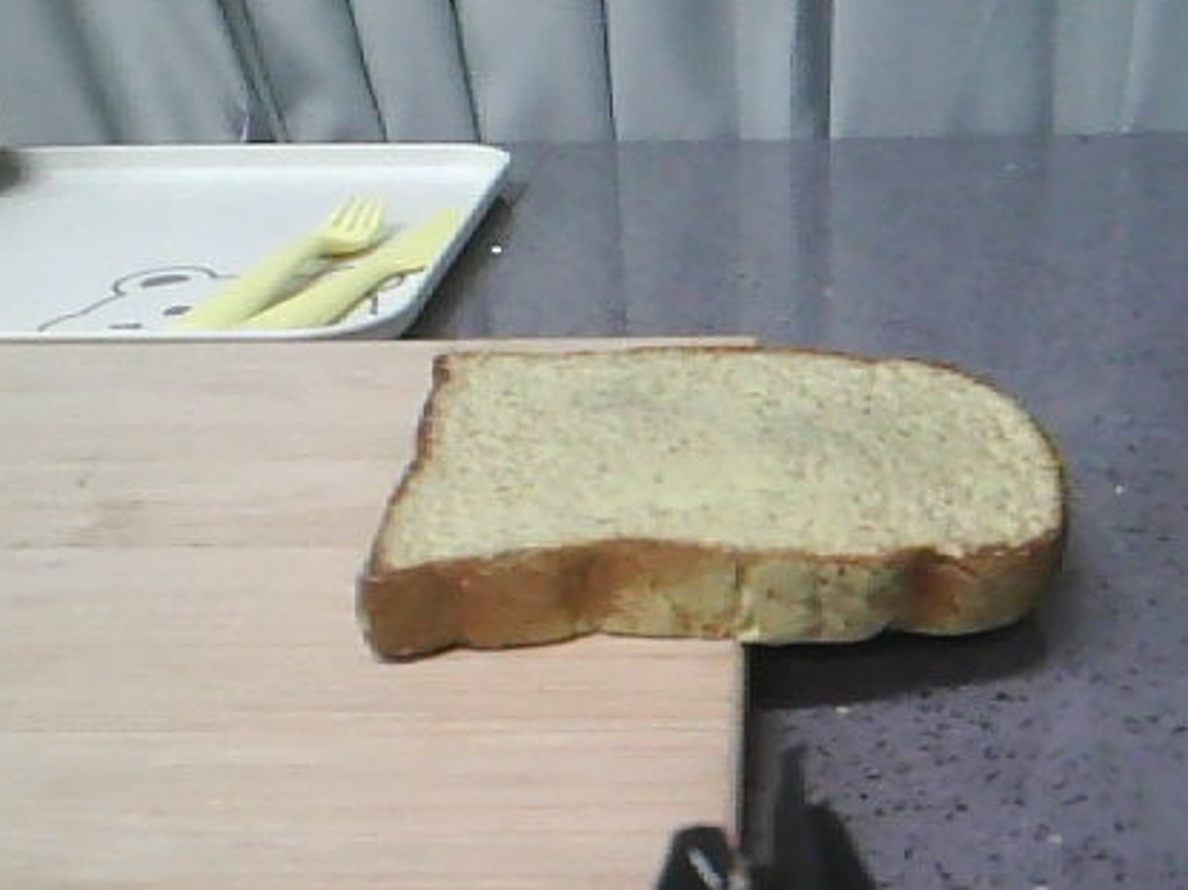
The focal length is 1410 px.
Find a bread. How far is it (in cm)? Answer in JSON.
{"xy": [719, 496], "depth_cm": 28.4}
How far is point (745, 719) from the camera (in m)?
0.274
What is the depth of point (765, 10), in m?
0.689
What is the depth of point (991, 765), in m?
0.258
